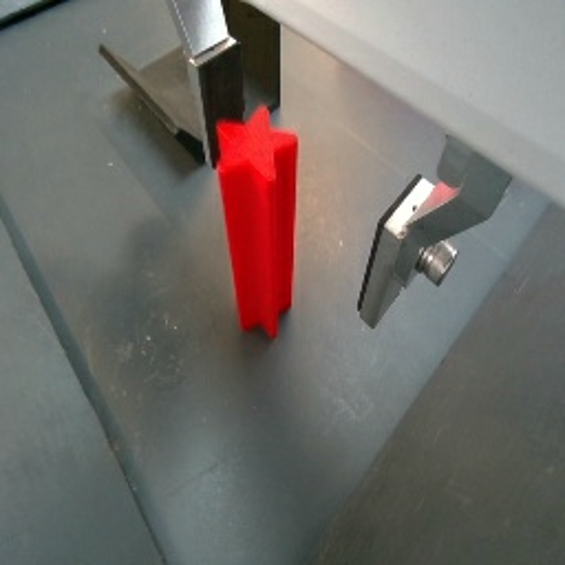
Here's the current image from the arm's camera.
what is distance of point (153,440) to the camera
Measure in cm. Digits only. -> 19.0
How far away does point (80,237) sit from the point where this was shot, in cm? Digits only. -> 25.2
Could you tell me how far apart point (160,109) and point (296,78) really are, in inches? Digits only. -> 5.6
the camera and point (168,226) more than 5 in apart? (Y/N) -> Y.
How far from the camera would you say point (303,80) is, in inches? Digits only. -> 13.0
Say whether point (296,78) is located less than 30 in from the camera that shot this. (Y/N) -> Y.
